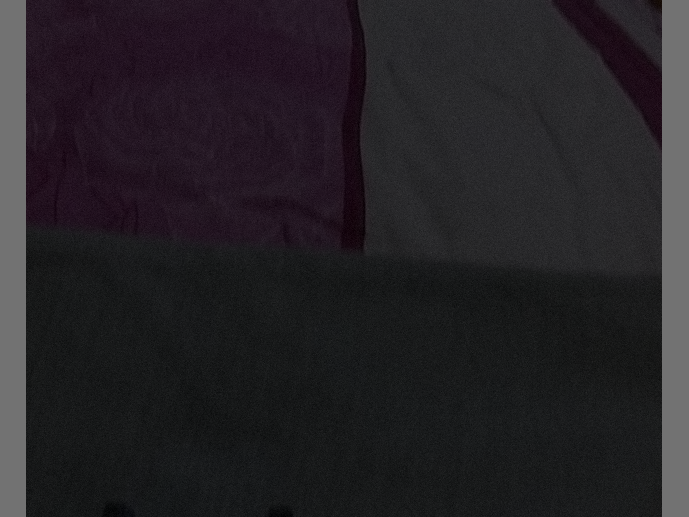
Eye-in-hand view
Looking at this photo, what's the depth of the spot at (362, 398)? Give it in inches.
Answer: 5.7 in
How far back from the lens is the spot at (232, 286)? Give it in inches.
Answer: 6.0 in
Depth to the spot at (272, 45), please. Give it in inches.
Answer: 11.2 in
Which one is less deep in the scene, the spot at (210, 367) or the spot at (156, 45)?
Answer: the spot at (210, 367)
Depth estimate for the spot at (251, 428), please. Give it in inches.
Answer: 5.1 in
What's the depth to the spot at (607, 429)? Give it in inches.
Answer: 6.7 in
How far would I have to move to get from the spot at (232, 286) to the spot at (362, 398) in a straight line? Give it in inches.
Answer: 2.0 in
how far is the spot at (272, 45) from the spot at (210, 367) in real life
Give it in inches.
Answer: 8.4 in
